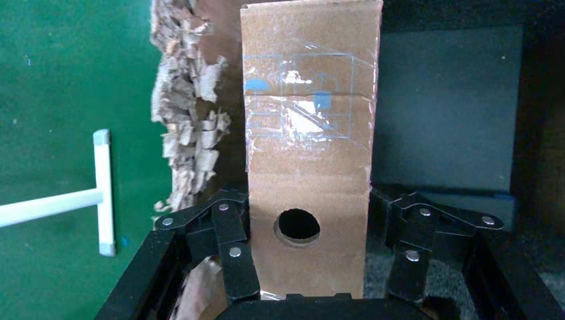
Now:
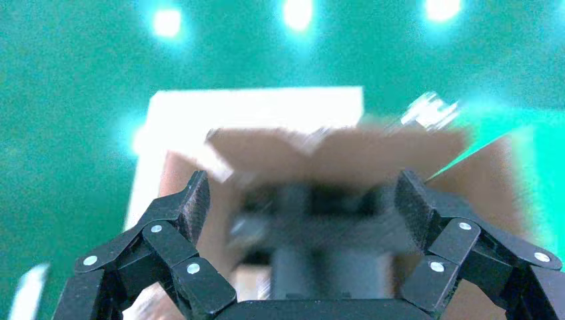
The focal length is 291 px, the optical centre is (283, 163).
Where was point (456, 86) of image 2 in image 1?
out of view
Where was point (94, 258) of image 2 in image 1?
on the gripper
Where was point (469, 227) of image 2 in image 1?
on the gripper
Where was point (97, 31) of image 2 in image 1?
out of view
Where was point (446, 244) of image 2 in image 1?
on the gripper
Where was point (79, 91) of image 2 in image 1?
out of view
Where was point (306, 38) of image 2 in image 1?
out of view
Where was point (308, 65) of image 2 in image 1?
out of view
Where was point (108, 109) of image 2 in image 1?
out of view
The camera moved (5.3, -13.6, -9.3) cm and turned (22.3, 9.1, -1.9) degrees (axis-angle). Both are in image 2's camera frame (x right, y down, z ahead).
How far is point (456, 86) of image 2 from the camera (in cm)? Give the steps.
Same point in image 1: out of view, so can't triangulate
Estimated depth ≈ 43.5 cm
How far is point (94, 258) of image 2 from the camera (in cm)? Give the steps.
Same point in image 1: it moves with the camera, so can't triangulate
Estimated depth ≈ 9.4 cm
